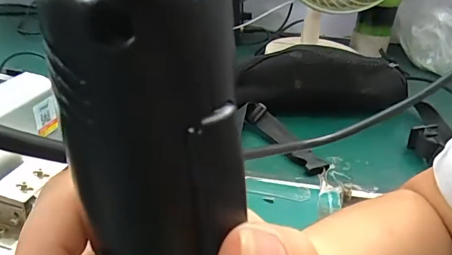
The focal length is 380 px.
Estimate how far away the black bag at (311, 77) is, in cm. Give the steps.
Edges: (236, 79), (407, 82)
True span ≈ 26.3 cm
Span in pixels = √((407 - 236)² + (82 - 79)²) = 171 px
Distance = focal length · true span / span in pixels = 380 · 26.3 / 171 = 58.4 cm
